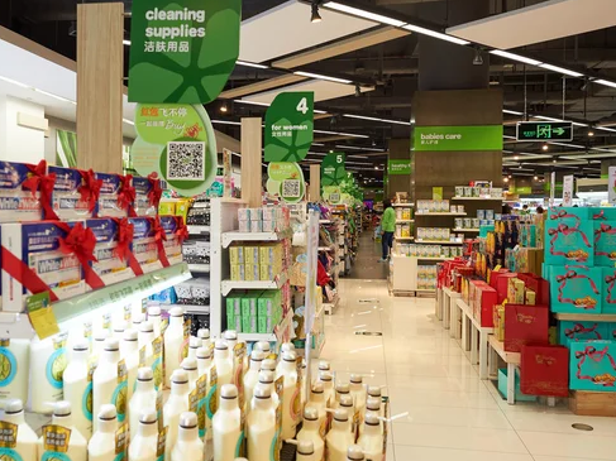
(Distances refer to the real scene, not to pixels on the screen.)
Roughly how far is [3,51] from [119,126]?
4732mm

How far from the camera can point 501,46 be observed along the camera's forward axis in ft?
25.8

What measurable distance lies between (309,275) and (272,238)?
165 cm

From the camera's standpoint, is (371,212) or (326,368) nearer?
(326,368)

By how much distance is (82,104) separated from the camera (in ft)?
8.35

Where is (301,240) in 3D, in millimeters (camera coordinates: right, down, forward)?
(-65, 103, 5895)

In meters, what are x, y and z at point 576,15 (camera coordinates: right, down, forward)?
(3.05, -2.45, 6.75)

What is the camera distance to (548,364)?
4.94 meters

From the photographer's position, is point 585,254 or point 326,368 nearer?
point 326,368

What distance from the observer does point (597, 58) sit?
1286 centimetres

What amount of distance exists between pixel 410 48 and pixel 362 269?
592 cm

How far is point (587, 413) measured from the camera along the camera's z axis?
193 inches

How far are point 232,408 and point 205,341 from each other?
0.58 meters

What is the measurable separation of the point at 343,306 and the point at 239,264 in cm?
583

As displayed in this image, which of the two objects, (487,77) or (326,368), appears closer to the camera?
(326,368)

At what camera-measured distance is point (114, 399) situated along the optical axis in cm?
162

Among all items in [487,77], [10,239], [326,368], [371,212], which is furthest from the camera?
[371,212]

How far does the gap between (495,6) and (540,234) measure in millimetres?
7129

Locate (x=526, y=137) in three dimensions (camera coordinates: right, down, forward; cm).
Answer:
(469, -201, 1269)

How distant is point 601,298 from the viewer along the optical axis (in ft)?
16.2

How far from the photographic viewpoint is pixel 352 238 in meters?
18.4

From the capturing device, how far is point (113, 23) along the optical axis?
254cm

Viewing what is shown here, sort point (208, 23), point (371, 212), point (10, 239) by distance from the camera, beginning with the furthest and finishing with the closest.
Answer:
point (371, 212), point (208, 23), point (10, 239)
